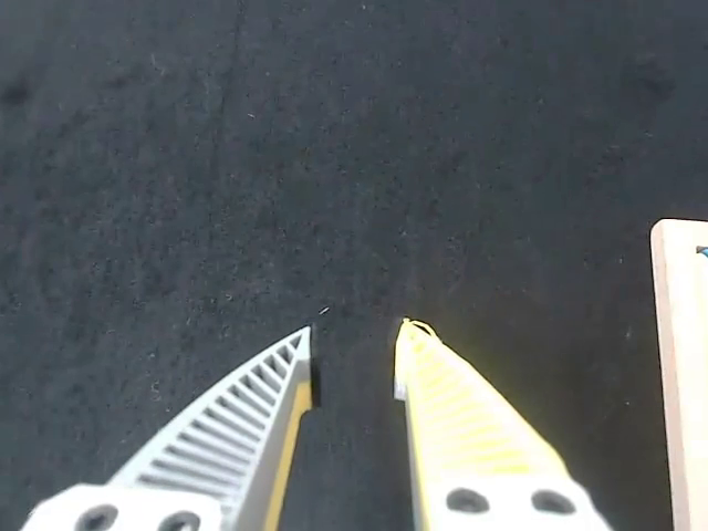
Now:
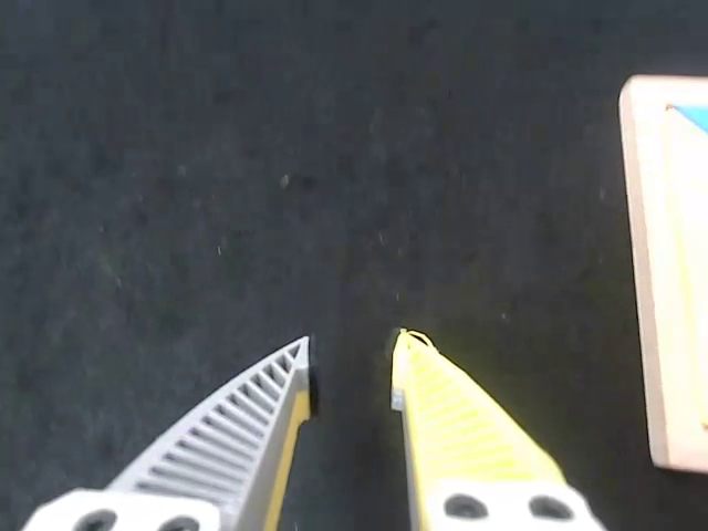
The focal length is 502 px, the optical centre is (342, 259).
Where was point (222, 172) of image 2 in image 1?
[264, 305]
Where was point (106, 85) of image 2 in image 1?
[162, 220]
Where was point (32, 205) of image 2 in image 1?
[89, 331]
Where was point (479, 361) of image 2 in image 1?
hidden
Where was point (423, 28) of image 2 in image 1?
[448, 176]
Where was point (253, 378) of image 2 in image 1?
on the gripper
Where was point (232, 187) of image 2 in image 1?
[273, 320]
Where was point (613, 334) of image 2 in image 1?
[632, 484]
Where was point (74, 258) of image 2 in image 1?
[125, 384]
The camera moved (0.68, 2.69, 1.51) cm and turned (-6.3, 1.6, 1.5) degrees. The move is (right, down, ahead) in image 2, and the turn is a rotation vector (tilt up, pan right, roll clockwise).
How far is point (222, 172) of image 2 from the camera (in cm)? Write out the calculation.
Match in image 1: (264, 305)
Lens distortion: small
Without the rotation = (264, 305) rotated by (6.3, -1.6, -1.5) degrees = (250, 252)
Parallax in y = 252 − 172 = 80 px
Pixels from centre = 252 − 259 = -7 px
Depth = (focal length × move down − pixels from centre × move ahead) ÷ parallax = (502 × 2.69 − (-7) × 1.51) ÷ 80 = (1350.38 − (-10.57)) ÷ 80 = 1360.95 ÷ 80 = 17.0 cm
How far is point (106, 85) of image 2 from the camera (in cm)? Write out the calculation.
Match in image 1: (162, 220)
Lens distortion: small
Without the rotation = (162, 220) rotated by (6.3, -1.6, -1.5) degrees = (142, 168)
Parallax in y = 168 − 85 = 83 px
Pixels from centre = 168 − 259 = -91 px
Depth = (focal length × move down − pixels from centre × move ahead) ÷ parallax = (502 × 2.69 − (-91) × 1.51) ÷ 83 = (1350.38 − (-137.41)) ÷ 83 = 1487.79 ÷ 83 = 17.9 cm
